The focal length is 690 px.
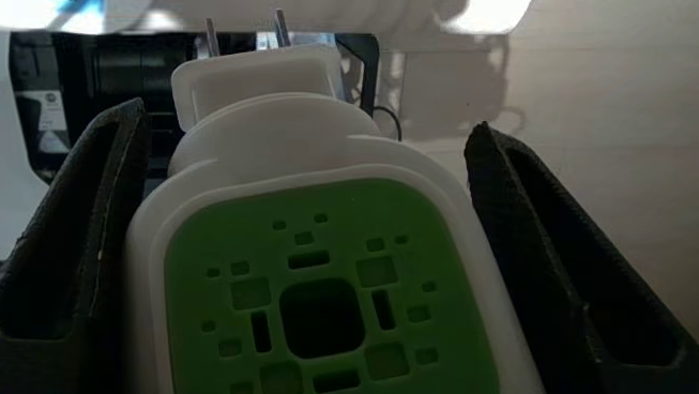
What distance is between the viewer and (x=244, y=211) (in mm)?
90

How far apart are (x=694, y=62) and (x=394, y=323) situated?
1.28 meters

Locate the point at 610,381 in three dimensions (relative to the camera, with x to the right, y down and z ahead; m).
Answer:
(0.028, 0.020, 0.082)

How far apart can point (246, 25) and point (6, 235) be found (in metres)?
0.80

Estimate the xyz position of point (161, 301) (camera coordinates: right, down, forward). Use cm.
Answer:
(-2.4, 1.3, 8.4)

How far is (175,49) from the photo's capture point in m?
0.86

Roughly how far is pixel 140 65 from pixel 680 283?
123.3 cm

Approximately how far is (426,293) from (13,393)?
0.05 metres

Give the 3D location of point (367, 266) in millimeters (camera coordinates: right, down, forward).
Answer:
(2, 9, 88)

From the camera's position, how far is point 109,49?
85.3 cm

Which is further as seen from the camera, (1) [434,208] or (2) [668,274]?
(2) [668,274]

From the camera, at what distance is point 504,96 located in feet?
4.00

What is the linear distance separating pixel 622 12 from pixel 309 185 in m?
1.17

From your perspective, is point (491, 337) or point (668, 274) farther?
point (668, 274)

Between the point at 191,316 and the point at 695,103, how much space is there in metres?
1.35

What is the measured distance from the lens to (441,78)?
1182 mm

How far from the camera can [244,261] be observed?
87mm

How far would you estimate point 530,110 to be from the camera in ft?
4.08

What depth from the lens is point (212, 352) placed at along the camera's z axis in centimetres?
8.1

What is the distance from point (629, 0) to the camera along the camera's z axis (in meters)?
1.13
